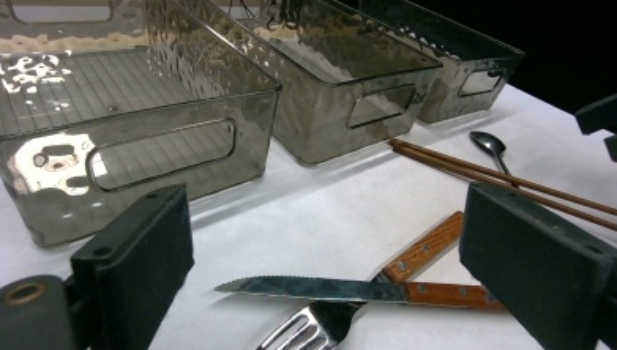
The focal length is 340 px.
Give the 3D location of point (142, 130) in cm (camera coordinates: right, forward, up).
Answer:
(-8.5, 17.3, 2.3)

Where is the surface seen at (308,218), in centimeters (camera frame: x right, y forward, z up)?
(0.0, 24.2, -3.1)

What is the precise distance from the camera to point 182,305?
0.175 m

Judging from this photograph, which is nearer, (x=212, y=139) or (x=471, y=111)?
(x=212, y=139)

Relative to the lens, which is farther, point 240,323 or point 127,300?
point 240,323

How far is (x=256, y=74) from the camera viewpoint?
23.8 cm

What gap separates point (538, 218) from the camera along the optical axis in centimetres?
7.5

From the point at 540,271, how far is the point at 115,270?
84 mm

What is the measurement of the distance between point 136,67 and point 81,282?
1.145ft

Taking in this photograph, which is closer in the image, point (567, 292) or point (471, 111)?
point (567, 292)

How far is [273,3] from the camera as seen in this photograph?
46.8 centimetres

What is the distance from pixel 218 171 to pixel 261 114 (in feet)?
0.156

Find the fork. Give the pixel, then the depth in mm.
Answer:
[305,335], 162 mm

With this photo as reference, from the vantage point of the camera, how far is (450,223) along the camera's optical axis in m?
0.254

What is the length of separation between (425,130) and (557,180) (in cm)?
14.1

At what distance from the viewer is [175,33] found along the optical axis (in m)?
0.321

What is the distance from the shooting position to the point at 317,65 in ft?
1.491

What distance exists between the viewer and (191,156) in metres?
0.260
